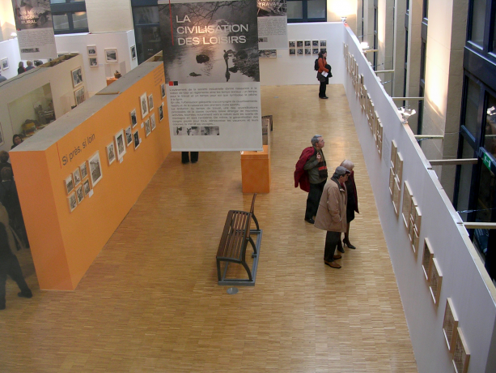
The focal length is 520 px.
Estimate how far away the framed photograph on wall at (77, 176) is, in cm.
823.4
